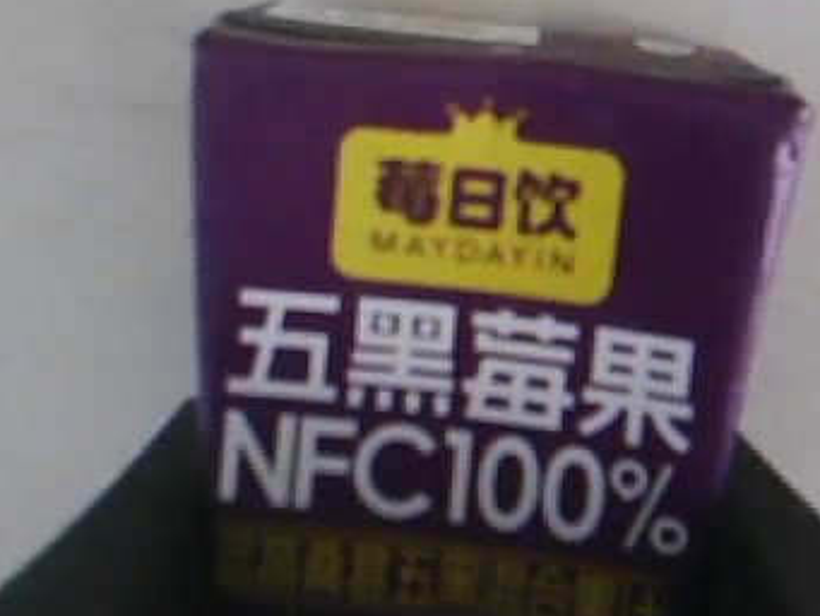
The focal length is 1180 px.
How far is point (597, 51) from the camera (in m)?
0.10
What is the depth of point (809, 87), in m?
0.12
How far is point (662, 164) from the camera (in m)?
0.09
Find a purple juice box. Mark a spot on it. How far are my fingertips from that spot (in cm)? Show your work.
Where the fingertips would meet: at (449, 483), depth ≈ 12.0 cm
Purple juice box: at (489, 241), depth ≈ 9.1 cm
Ahead = object depth - fingertip depth = 9.1 - 12.0 = -2.9 cm
Right of the fingertips ≈ 0.3 cm
Down from the fingertips ≈ -2.6 cm
Straight-line distance = √(ahead² + right² + down²) = √((-2.9)² + 0.3² + (-2.6)²) = 3.9 cm
